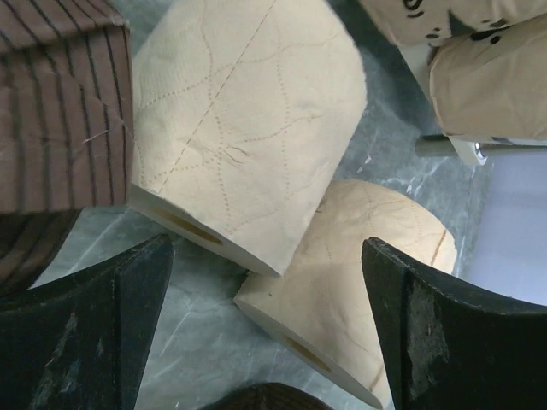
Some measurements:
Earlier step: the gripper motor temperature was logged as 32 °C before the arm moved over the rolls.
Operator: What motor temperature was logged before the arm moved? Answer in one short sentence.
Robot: The motor temperature was logged as 32 °C.
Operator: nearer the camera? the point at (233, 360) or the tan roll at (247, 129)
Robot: tan roll at (247, 129)
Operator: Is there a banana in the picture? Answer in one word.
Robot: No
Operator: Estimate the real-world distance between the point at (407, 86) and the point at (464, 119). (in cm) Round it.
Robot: 12
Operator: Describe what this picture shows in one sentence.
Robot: Two pale paper rolls lie on a grey surface between the dark fingers of a gripper, with a brown striped item on the left and patterned fabric-like material at the top right.
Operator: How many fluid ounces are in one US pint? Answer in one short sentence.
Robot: One US pint is 16 US fluid ounces.
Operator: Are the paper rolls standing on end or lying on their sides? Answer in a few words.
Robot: Lying on their sides
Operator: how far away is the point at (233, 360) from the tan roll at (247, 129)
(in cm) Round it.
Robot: 19
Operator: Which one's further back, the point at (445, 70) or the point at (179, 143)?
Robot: point at (445, 70)
